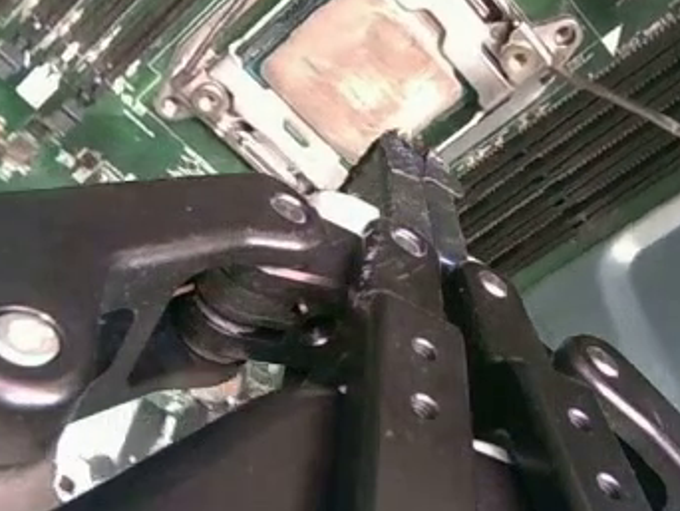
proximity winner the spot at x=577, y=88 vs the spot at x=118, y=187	The spot at x=118, y=187.
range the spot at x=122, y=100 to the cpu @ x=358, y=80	6.8 cm.
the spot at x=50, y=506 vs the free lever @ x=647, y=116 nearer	The spot at x=50, y=506.
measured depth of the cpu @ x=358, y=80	20.8 cm.
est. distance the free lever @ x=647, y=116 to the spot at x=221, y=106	11.7 cm.
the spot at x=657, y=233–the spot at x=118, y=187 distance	18.5 cm.
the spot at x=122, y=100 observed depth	22.3 cm.
